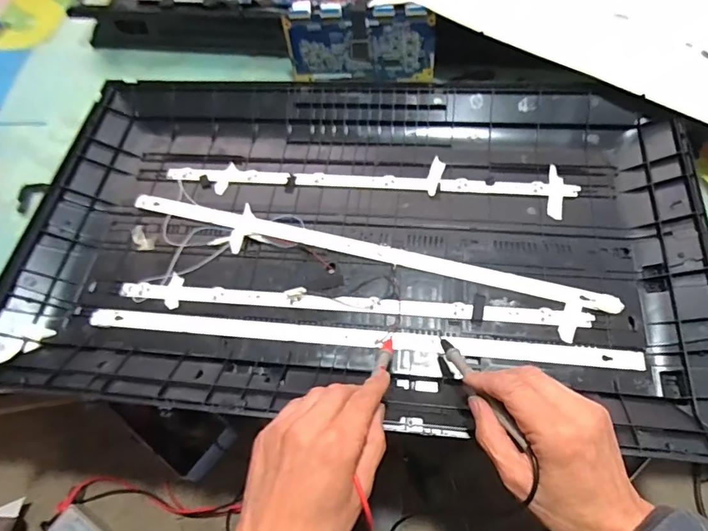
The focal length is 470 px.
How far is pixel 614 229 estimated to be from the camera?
1.616 feet

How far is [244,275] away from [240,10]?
15.67 inches

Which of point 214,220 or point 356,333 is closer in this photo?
point 356,333

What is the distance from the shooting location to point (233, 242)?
0.55 metres

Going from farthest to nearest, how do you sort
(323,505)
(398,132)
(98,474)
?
(98,474) → (398,132) → (323,505)

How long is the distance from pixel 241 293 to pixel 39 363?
0.691ft

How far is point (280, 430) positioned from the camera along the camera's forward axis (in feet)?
1.08

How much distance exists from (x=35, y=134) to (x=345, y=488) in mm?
645

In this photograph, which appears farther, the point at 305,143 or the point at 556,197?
the point at 305,143

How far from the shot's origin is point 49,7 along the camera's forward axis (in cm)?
81.2

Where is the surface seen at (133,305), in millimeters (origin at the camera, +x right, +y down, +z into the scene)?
(-238, 43, 518)

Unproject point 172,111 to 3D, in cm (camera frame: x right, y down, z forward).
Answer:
(-24.1, -20.5, 63.6)

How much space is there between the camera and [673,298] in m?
0.45

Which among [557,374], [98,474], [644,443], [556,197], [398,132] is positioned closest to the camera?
[644,443]

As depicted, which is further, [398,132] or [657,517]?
[398,132]

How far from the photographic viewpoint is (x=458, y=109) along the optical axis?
1.883ft

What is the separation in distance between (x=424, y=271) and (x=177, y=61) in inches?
20.74

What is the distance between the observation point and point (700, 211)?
0.46 meters

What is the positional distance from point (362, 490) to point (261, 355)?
197 mm

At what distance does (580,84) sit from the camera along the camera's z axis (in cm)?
54.3

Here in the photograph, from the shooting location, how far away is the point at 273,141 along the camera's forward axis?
1.995 feet

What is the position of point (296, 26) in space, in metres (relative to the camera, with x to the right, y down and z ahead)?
(-0.074, -0.311, 0.615)

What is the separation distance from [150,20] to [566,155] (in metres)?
0.61
